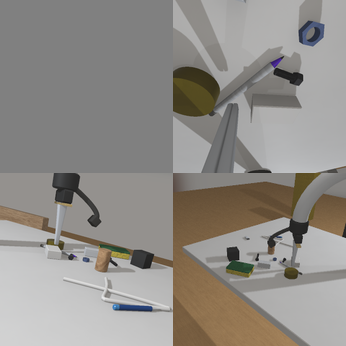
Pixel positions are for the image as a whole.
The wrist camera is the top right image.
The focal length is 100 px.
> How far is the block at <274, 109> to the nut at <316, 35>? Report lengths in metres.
Somewhere around 0.079 metres.
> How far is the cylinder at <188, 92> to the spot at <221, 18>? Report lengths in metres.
Somewhere around 0.069 metres.
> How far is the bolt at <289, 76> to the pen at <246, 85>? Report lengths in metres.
Somewhere around 0.045 metres.
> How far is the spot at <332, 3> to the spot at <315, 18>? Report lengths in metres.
Somewhere around 0.013 metres.
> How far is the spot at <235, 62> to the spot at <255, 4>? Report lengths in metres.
Somewhere around 0.049 metres.
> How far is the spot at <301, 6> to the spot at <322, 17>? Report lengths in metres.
Somewhere around 0.020 metres.
